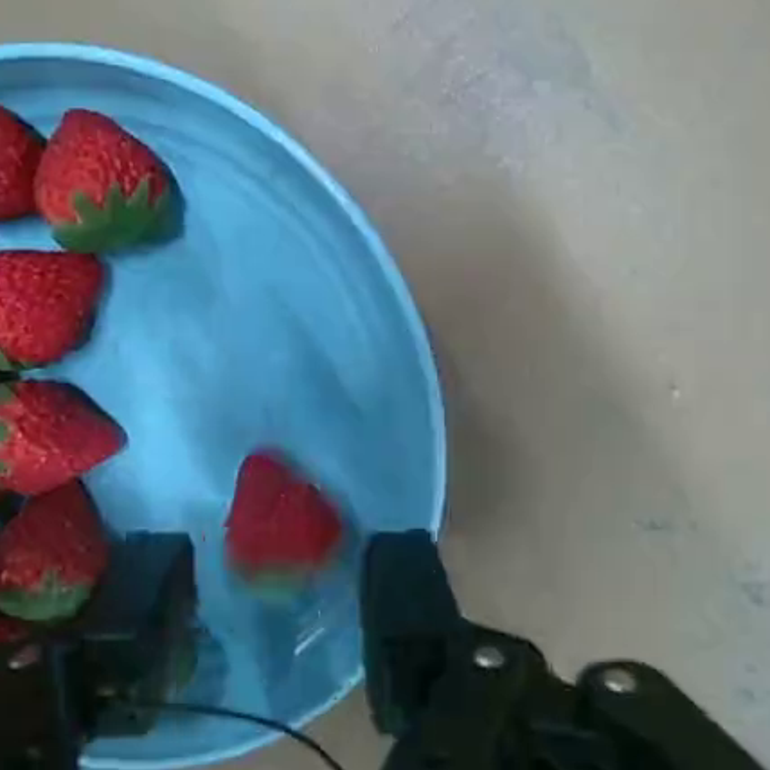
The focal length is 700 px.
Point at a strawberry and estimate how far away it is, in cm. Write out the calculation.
Position in the image: (101, 182)
Opposite edges: (43, 156), (155, 224)
Span in the image = √((155 − 43)² + (224 − 156)²) = 131 px
Physical span ≈ 3.0 cm
Distance = focal length × physical span / span in the image = 700 × 3.0 / 131 = 16.0 cm
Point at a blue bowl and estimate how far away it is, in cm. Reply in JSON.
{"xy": [267, 330], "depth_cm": 18.8}
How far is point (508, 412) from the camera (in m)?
0.188
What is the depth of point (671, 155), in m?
0.168
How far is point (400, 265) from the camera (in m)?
0.184
